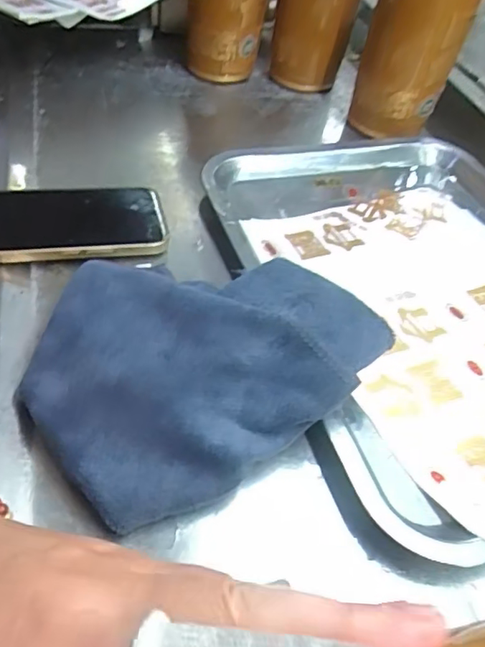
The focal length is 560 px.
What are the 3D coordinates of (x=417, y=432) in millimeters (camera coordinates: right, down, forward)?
(102, 63, 341)

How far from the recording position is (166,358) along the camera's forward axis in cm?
29.0

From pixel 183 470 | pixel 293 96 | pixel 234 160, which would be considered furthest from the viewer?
pixel 293 96

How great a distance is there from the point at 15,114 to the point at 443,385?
1.490 ft

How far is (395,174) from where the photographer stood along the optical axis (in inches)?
21.31

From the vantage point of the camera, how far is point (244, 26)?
590mm

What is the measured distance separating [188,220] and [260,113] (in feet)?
0.718

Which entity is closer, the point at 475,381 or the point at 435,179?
the point at 475,381

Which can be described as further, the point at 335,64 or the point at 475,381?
the point at 335,64

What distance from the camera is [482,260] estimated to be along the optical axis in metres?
0.461

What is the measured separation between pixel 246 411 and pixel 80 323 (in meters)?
0.104

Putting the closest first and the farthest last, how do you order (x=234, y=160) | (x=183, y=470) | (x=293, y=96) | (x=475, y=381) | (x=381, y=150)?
(x=183, y=470) < (x=475, y=381) < (x=234, y=160) < (x=381, y=150) < (x=293, y=96)

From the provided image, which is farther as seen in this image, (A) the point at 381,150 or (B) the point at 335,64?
(B) the point at 335,64

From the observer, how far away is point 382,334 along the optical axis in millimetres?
311

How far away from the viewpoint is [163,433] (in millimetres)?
281

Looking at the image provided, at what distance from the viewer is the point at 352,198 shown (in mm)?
498

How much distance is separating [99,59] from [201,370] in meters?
0.504

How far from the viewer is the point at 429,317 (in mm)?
409

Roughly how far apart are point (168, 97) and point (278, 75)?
135 mm

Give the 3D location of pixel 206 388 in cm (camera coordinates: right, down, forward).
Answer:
(-1.8, 3.3, 28.8)

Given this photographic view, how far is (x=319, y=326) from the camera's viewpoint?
0.307 meters

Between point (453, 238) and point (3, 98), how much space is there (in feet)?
1.457

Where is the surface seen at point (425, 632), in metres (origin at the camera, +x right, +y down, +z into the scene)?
(0.044, 0.075, 0.145)
